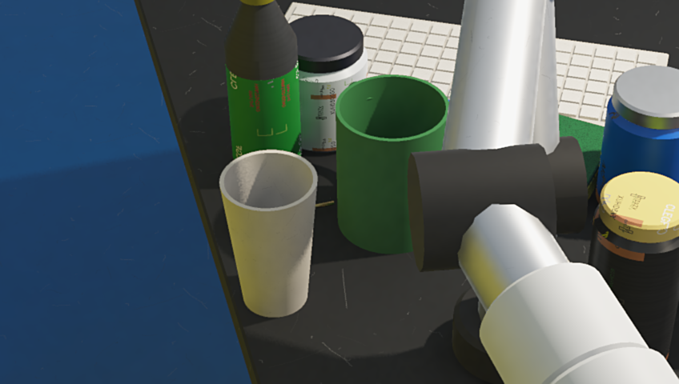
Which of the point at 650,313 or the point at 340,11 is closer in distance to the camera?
the point at 650,313

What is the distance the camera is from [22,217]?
211.2 centimetres

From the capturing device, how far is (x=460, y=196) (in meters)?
0.710

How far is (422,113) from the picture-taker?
42.89 inches

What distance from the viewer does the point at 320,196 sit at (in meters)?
1.139

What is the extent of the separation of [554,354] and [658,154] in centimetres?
44.1

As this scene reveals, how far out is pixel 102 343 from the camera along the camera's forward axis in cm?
190.2

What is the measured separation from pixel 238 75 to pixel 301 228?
16.6 cm

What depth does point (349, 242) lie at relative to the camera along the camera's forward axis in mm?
1094

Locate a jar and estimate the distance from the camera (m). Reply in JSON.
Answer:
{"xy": [641, 126], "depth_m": 1.042}

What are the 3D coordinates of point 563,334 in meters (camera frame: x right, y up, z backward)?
(0.103, -0.066, -0.647)

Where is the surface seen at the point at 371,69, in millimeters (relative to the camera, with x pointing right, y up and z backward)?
(29, 110, -1250)

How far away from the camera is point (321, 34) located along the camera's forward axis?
114.9cm

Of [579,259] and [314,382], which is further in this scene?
[579,259]

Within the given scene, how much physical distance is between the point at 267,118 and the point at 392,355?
0.738ft

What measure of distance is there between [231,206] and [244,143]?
167 millimetres

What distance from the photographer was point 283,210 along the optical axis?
955 millimetres

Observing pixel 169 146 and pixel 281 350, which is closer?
pixel 281 350
